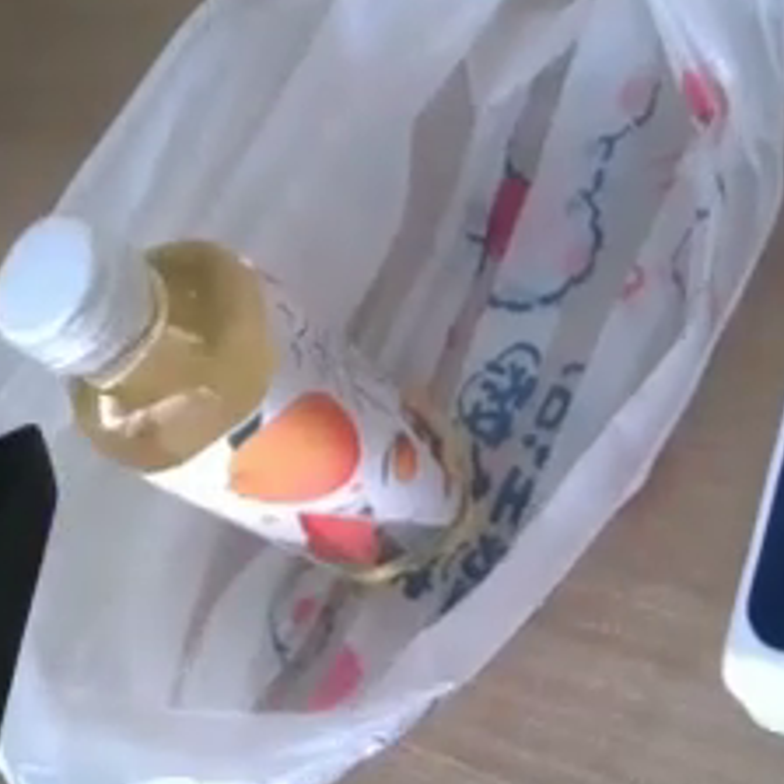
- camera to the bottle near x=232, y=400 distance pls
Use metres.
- About 0.310 metres
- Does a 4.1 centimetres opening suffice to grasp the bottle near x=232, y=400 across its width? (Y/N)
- N
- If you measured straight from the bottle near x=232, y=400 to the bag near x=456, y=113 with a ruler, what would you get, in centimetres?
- About 20.9 centimetres
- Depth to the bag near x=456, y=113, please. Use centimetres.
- About 45.9 centimetres
